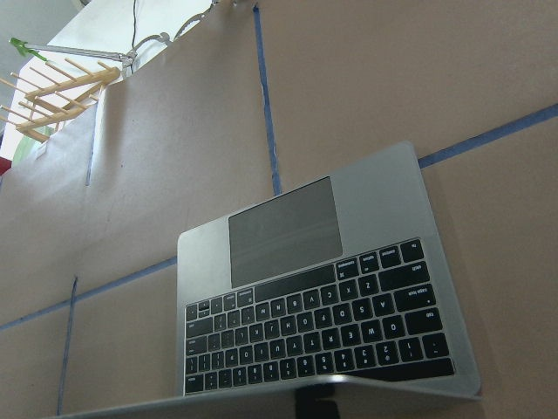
Using depth, how far is the spot at [493, 317] from the spot at [305, 224]?
~18.5 cm
The spot at [493, 317] and the spot at [459, 33]: how much farther off is the second one?
~9.1 cm
Between the spot at [124, 140] and the spot at [313, 240], which is nearer the lens?
The spot at [313, 240]
depth from camera for the spot at [501, 188]
~31.7 cm
Check the photo: how much farther is the spot at [111, 111] than the spot at [305, 224]?
~35.7 cm
What is the true 3D distance from the spot at [124, 140] to the spot at [313, 240]?
~45.5 cm
Roughly how far is the spot at [459, 33] from the spot at [501, 188] in the actual scene?
~16.4 cm
